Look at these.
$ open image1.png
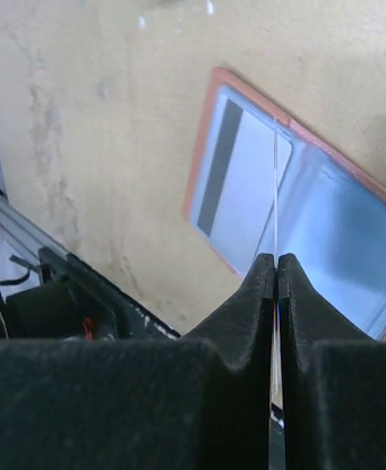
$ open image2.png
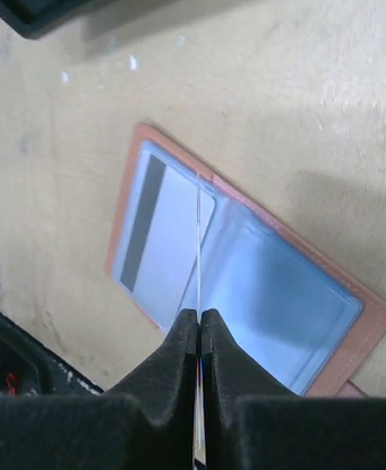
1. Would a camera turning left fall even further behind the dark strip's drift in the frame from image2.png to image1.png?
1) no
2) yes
2
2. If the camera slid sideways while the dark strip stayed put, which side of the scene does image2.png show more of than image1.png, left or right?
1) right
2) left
1
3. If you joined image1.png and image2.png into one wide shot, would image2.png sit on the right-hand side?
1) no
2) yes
2
